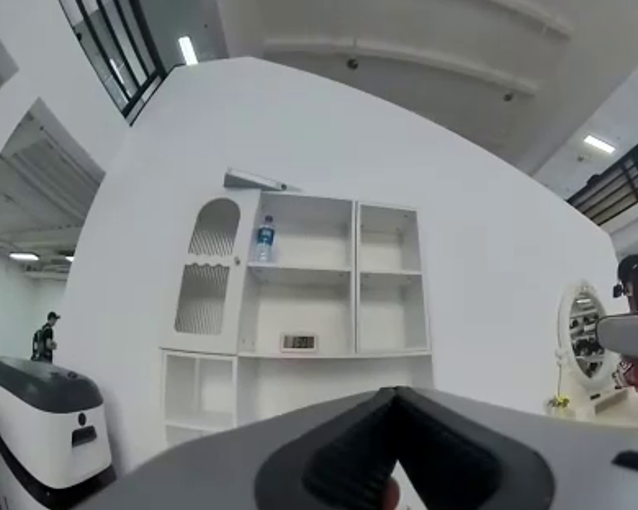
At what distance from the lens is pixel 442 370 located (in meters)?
0.981

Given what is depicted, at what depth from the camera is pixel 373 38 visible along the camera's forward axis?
10.620 feet

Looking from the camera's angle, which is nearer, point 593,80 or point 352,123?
point 352,123

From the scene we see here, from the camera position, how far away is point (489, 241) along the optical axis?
1.216 m

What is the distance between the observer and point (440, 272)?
1160mm

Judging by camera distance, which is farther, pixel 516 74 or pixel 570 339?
pixel 516 74

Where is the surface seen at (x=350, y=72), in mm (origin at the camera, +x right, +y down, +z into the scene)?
(387, -3173, 3748)

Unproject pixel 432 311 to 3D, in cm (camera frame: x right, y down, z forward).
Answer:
(54.1, 28.0, 108.9)

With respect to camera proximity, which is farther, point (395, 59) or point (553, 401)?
point (395, 59)

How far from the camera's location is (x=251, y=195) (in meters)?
1.038

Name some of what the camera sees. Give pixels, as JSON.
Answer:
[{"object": "point", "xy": [396, 401]}]

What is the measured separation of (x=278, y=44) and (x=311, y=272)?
4.579 m

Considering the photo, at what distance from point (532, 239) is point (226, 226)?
1.743 m

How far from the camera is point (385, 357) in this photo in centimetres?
80.4

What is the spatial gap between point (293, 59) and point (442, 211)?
167.85 inches

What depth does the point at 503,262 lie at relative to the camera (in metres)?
1.162

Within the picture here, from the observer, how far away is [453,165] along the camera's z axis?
4.742 feet

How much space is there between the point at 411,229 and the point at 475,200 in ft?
2.115
